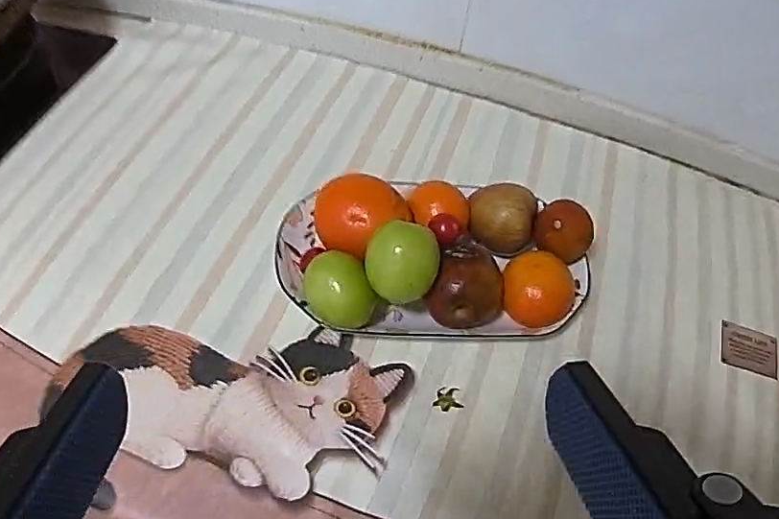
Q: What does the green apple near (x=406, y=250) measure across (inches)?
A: 2.1 inches
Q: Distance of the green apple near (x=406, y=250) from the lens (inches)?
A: 16.4 inches
